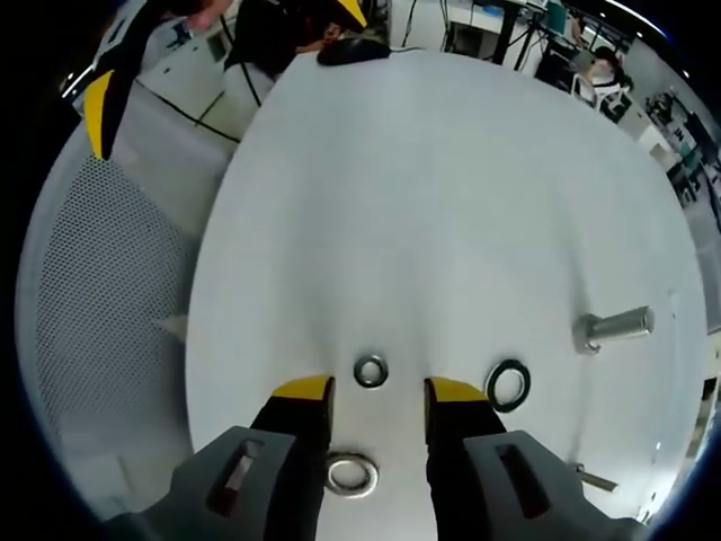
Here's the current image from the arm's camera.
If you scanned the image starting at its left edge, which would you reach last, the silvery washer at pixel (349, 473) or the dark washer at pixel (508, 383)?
the dark washer
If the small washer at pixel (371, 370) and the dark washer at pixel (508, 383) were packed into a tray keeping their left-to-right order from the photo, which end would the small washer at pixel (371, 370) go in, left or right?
left
